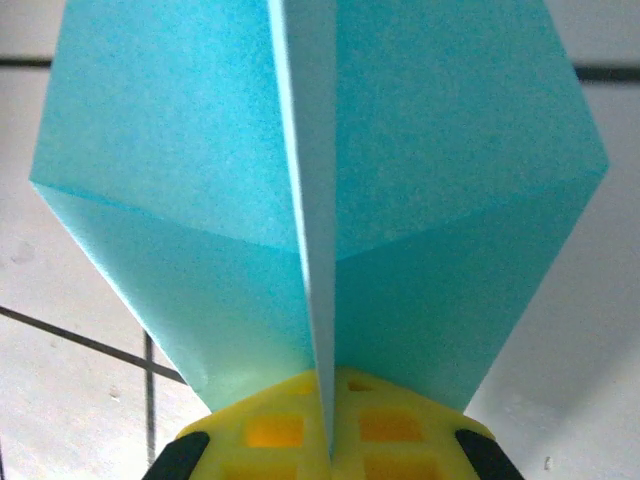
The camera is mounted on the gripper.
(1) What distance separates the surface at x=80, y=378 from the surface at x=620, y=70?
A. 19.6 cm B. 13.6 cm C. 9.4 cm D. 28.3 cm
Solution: A
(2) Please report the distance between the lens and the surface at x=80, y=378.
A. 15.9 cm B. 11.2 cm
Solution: A
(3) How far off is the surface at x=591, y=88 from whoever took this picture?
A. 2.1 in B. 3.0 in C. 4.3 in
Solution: B
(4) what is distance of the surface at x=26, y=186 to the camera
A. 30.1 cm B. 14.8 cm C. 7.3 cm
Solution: B
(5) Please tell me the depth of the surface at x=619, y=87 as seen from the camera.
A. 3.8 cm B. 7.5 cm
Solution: B
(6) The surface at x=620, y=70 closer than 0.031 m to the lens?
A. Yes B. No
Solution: B
